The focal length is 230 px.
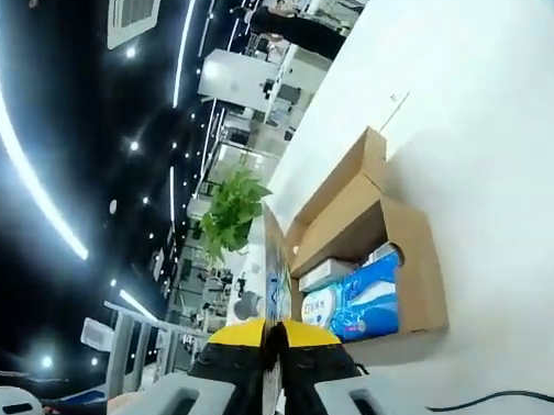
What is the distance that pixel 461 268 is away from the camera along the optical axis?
19.3 cm

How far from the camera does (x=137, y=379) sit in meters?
2.343

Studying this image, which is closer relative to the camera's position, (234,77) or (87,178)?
(87,178)

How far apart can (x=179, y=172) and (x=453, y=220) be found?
5.705 meters

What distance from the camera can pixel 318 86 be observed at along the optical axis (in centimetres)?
288.5

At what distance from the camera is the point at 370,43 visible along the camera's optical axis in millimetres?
524

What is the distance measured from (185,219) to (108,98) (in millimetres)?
3714

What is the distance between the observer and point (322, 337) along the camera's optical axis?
89 mm

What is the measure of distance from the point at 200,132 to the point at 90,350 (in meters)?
5.328

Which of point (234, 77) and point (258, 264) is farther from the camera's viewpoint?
point (234, 77)

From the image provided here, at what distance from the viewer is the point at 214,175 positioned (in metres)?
5.508

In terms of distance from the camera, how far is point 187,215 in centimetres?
533.9

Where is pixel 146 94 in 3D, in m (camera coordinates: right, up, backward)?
(-1.980, 1.770, -2.863)

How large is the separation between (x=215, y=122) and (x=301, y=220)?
5.691 meters

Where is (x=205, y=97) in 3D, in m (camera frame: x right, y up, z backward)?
(-1.800, 2.840, -5.240)

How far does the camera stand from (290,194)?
942mm

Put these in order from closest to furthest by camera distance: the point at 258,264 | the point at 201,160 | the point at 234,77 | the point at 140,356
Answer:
the point at 258,264, the point at 140,356, the point at 234,77, the point at 201,160

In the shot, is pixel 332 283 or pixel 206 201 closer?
pixel 332 283

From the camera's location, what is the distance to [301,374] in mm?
64

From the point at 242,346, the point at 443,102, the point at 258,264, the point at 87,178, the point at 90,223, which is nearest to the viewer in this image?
the point at 242,346

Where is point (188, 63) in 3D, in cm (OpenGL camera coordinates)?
(-181.2, 306.9, -393.0)

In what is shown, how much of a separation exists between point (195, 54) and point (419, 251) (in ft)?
17.959

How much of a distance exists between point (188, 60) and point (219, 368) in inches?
208.08
